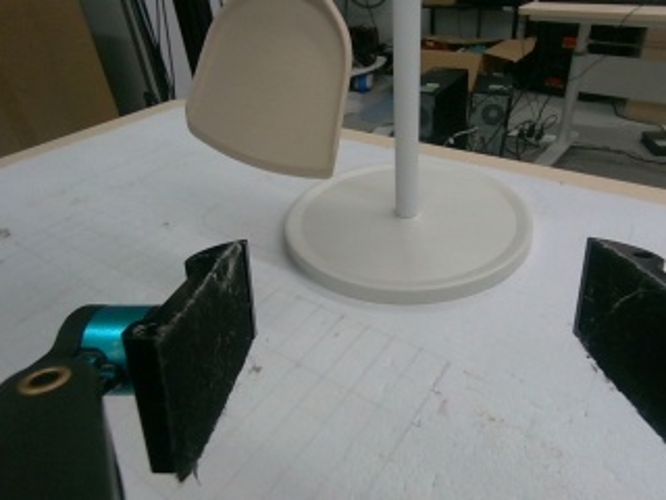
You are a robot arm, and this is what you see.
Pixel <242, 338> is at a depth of 9.8 centimeters.
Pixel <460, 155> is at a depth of 53.9 centimeters.
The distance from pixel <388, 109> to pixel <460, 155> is 218.9 centimeters.
